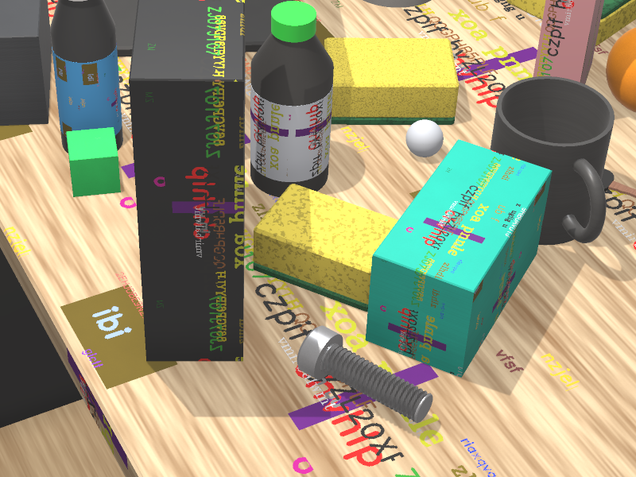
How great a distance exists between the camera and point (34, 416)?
6.294ft

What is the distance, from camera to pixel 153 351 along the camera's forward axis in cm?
88.6

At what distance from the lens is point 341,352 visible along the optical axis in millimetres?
871

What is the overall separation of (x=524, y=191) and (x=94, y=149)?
11.80 inches

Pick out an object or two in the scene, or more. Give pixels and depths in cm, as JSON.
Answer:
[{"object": "block", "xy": [93, 161], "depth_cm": 99.1}, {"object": "bottle", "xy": [291, 103], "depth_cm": 96.0}]

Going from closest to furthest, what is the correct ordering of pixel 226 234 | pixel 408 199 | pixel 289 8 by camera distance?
pixel 226 234 < pixel 289 8 < pixel 408 199

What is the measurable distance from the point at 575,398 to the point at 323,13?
17.76 inches

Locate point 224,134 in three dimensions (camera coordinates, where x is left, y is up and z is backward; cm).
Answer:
(5.1, 5.6, -77.6)

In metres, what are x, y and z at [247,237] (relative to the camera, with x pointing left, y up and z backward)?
(0.048, 0.001, -0.983)

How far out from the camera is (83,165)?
99.1 cm

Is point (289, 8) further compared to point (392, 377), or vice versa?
point (289, 8)

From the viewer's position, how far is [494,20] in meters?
1.198

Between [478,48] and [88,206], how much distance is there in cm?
35.9

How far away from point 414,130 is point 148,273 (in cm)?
27.9

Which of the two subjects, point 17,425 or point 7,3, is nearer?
point 7,3

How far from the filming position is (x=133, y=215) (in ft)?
3.268

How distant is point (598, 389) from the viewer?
2.917 ft

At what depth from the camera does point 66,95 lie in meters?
1.007
